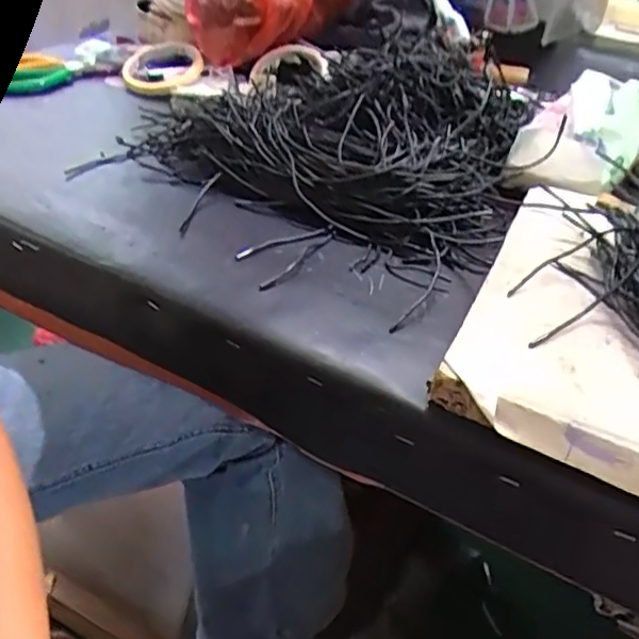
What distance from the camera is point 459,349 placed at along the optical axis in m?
0.388

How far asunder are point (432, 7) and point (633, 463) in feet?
2.271

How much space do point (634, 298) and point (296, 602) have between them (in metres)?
0.473

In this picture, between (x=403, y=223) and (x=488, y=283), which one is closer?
(x=488, y=283)

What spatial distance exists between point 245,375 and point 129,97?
1.563 ft

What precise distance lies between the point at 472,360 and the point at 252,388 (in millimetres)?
147

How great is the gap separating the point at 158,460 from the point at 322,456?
0.164m

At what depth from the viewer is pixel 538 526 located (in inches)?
14.30

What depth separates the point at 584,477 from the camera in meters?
0.334

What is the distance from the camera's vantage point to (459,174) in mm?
540

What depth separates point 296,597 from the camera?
68.7 centimetres

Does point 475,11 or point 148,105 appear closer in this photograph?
point 148,105

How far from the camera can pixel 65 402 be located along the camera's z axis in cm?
48.7

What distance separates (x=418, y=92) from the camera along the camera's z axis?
0.628 m

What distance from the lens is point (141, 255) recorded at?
1.603 ft

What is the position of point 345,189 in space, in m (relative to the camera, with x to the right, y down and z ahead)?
(0.022, -0.108, 0.536)

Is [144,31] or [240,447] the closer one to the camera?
[240,447]

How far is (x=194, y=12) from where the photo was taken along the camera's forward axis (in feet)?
2.556

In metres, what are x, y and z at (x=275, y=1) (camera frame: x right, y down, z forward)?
(-0.052, -0.373, 0.758)

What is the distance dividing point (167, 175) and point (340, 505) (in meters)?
0.384

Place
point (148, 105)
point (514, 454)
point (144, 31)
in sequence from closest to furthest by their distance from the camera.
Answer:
point (514, 454) < point (148, 105) < point (144, 31)

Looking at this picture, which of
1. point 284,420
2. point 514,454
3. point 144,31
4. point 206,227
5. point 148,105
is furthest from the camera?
point 144,31

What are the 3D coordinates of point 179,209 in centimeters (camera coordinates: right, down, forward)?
(-11.7, -9.2, 54.0)
